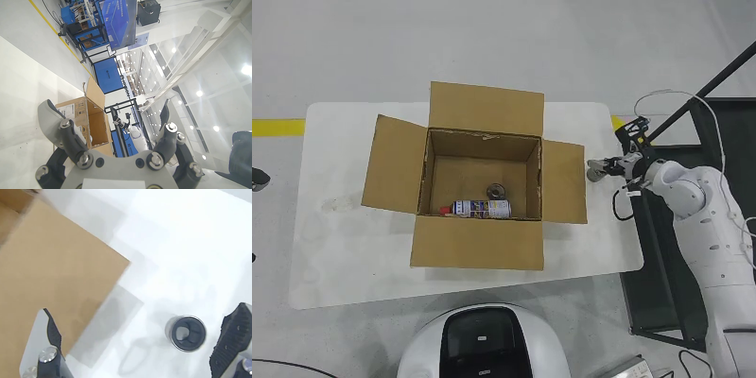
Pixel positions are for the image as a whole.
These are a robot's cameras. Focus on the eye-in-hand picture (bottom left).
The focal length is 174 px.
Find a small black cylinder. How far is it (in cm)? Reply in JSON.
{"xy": [187, 333], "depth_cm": 26.9}
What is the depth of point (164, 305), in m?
0.317
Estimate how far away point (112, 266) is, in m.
0.165
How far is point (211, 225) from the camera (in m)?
0.330
